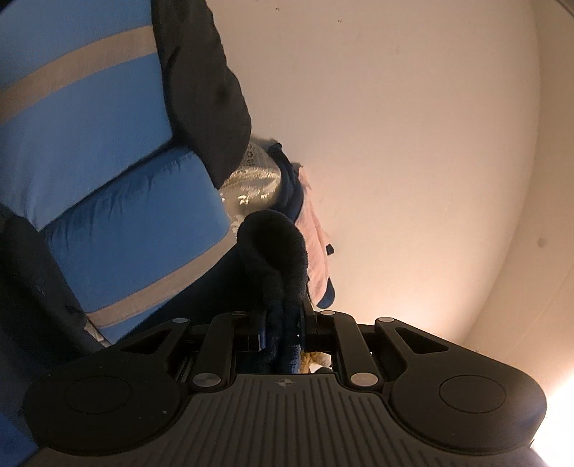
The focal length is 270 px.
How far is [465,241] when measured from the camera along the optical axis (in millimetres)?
1125

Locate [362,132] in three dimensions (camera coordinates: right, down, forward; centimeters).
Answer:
(22.6, -31.2, 70.1)

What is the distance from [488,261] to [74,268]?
1.930m

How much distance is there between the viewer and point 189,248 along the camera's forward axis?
0.409m

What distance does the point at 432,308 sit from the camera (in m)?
1.391

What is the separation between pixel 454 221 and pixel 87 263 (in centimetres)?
128.1

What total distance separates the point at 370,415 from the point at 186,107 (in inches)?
15.74

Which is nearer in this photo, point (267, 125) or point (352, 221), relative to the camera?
point (267, 125)

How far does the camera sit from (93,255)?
323 millimetres

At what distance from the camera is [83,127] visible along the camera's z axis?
0.776 ft

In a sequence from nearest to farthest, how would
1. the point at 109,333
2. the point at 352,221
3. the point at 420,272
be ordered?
the point at 109,333, the point at 352,221, the point at 420,272

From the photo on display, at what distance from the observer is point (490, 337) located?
171.7 cm

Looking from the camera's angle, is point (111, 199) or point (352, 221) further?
point (352, 221)

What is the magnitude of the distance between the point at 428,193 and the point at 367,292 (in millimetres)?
491

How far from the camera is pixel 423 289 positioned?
1.226 meters

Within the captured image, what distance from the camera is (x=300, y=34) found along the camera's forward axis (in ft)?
1.672

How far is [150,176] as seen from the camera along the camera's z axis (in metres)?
0.337

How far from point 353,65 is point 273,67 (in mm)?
221

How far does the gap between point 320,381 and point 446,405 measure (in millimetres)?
33

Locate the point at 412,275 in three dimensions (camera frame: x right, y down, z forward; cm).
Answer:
(59.9, 16.7, 113.4)

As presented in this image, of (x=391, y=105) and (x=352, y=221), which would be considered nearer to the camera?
(x=391, y=105)

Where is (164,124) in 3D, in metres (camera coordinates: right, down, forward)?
(-0.176, -0.169, 0.334)

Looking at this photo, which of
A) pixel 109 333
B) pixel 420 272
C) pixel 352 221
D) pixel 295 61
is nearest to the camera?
pixel 109 333
